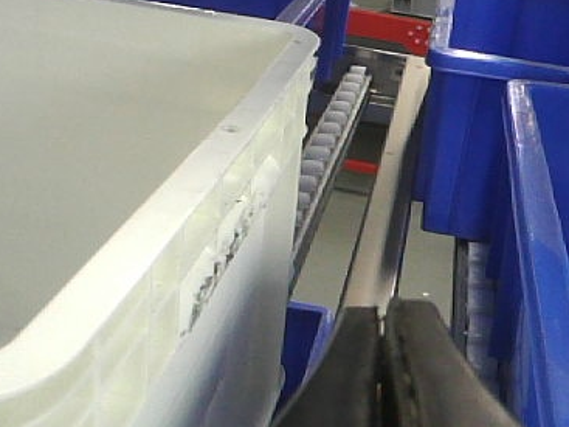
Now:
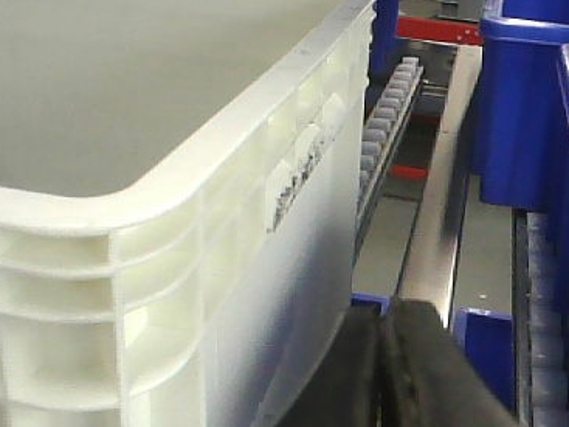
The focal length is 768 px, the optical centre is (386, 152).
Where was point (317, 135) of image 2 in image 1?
[245, 209]
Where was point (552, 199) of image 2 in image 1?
[494, 231]
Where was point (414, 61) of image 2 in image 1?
[362, 70]
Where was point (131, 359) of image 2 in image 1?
out of view
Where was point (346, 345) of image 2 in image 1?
on the gripper
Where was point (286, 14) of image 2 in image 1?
[221, 58]
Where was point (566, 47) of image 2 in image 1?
[512, 84]
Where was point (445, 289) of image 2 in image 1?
hidden
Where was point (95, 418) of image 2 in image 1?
out of view
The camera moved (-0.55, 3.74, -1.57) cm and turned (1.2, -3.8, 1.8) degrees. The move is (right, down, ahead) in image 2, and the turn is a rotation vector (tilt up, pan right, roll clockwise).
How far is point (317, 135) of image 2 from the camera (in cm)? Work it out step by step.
Same point in image 1: (245, 209)
Lens distortion: small
With the camera's turn undone = (245, 209) rotated by (-1.2, 3.8, -1.8) degrees = (299, 228)
Disparity in y = 228 - 135 = 93 px
Pixels from centre = 228 - 152 = 76 px
Depth = (focal length × move down - pixels from centre × move ahead) / disparity = (768 × 3.74 - 76 × (-1.57)) / 93 = (2872.32 - (-119.32)) / 93 = 2991.64 / 93 = 32.2 cm
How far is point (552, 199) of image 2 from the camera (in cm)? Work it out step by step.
Same point in image 1: (494, 231)
Lens distortion: small
With the camera's turn undone = (494, 231) rotated by (-1.2, 3.8, -1.8) degrees = (550, 244)
Disparity in y = 244 - 199 = 45 px
Pixels from centre = 244 - 152 = 92 px
Depth = (focal length × move down - pixels from centre × move ahead) / disparity = (768 × 3.74 - 92 × (-1.57)) / 45 = (2872.32 - (-144.44)) / 45 = 3016.76 / 45 = 67.0 cm
